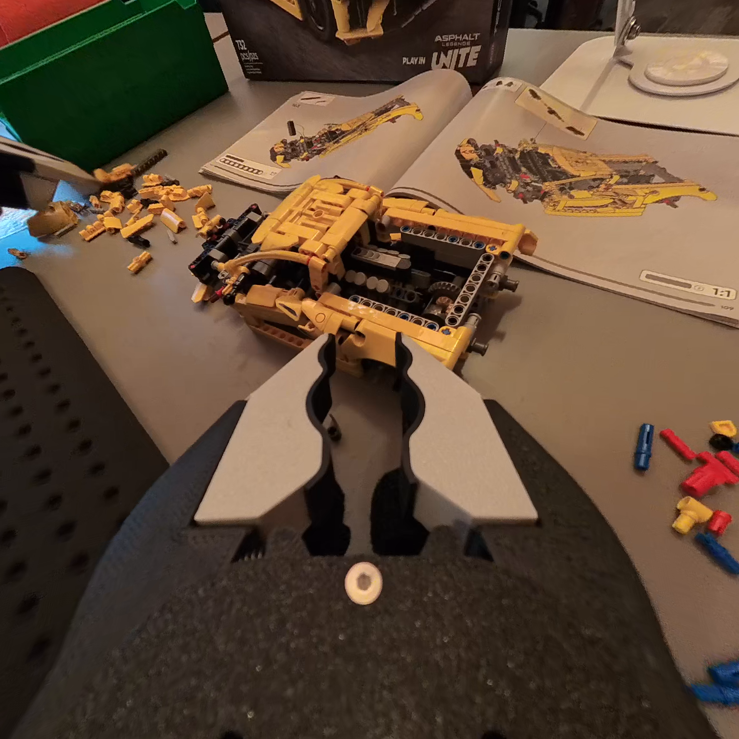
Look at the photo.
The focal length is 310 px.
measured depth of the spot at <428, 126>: 29.2 cm
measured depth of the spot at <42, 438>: 19.5 cm
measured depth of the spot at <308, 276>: 20.1 cm
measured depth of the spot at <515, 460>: 7.5 cm
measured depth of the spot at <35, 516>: 16.8 cm
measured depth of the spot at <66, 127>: 38.9 cm
